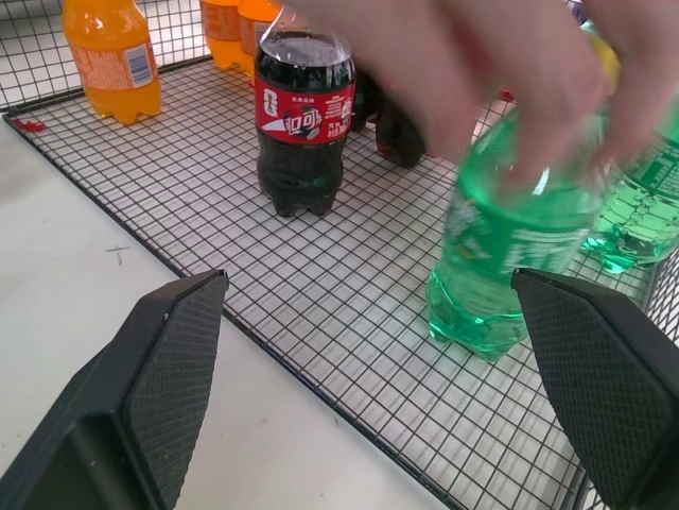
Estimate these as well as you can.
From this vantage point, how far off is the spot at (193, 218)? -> It's 29.8 cm away.
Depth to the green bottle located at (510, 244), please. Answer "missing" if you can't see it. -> I'd say 16.9 cm.
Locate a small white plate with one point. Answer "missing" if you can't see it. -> missing
